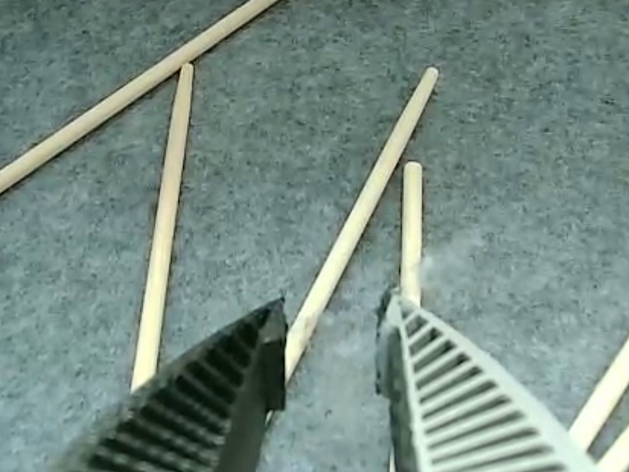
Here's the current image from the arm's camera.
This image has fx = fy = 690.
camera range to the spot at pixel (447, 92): 22.1 cm
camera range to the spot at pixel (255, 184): 20.4 cm
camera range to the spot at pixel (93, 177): 20.2 cm
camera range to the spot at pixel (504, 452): 9.7 cm
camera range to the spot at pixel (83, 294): 18.7 cm
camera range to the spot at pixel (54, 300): 18.6 cm
